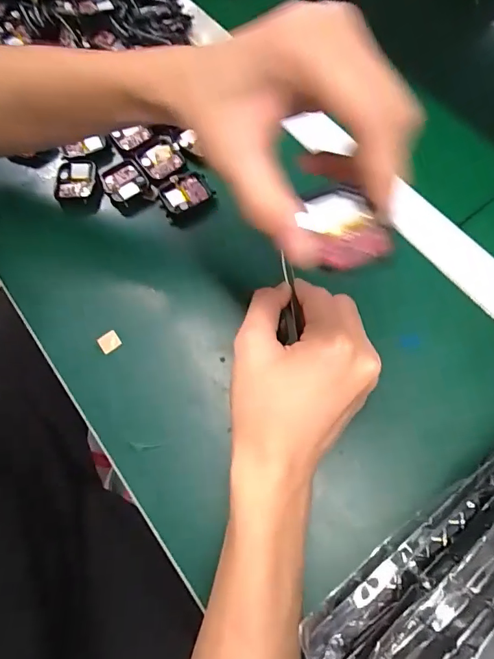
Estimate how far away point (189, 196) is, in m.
0.408
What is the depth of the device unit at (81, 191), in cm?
42.9
